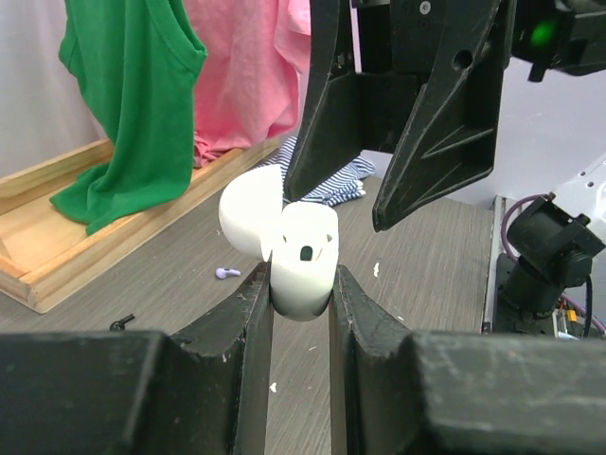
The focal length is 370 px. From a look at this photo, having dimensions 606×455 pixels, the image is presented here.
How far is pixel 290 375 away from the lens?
0.39 meters

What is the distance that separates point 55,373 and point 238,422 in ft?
0.15

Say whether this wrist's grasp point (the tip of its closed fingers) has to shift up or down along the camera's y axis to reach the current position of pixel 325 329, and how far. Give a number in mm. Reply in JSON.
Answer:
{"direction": "down", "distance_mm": 103}

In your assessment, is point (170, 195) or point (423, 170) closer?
point (423, 170)

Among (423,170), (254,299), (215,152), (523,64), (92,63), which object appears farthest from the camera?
(215,152)

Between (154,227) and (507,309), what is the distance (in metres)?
0.51

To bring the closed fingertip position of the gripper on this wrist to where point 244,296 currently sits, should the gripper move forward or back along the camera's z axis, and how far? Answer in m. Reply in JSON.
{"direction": "back", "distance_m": 0.044}

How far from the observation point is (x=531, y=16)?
24.4cm

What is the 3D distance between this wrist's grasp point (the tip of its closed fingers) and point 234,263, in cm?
38.9

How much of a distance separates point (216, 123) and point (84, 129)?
24.1 centimetres

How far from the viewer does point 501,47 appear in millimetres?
165

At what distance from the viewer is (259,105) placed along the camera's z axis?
0.65 meters

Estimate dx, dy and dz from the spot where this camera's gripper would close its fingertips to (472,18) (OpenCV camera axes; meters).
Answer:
(0.074, -0.106, 0.005)

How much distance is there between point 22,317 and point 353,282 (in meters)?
0.46

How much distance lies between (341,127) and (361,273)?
338 mm

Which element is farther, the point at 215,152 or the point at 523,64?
the point at 215,152

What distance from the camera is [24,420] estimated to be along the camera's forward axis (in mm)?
30

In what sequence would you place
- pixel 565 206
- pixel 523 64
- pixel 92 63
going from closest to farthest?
pixel 565 206, pixel 92 63, pixel 523 64

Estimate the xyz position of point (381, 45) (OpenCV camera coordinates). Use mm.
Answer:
(46, -108, 219)

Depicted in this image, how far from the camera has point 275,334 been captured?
1.420ft

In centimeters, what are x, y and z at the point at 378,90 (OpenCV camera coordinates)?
(4.5, -8.3, 22.3)

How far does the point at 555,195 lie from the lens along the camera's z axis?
42.0 centimetres

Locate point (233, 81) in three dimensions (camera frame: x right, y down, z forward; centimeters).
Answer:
(-12.4, -26.3, 65.7)

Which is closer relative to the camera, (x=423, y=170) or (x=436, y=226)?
(x=423, y=170)

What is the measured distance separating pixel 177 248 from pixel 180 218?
76 millimetres

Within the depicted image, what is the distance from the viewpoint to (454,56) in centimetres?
16.1

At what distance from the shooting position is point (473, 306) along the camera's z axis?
19.51 inches
